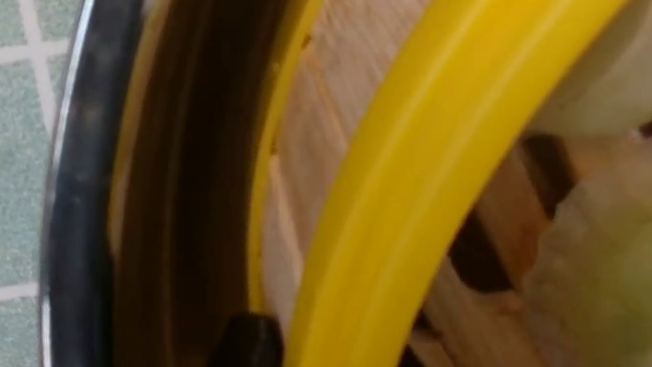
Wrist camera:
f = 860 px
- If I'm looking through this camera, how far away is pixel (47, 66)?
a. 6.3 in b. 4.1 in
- a
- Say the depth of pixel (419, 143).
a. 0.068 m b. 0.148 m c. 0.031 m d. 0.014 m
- a
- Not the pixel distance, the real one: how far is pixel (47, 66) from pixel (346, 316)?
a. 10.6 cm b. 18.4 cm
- a
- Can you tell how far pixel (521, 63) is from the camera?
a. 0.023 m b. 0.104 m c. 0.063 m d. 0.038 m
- c
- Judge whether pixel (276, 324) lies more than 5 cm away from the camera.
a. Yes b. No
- a
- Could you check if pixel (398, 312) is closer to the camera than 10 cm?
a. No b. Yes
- b
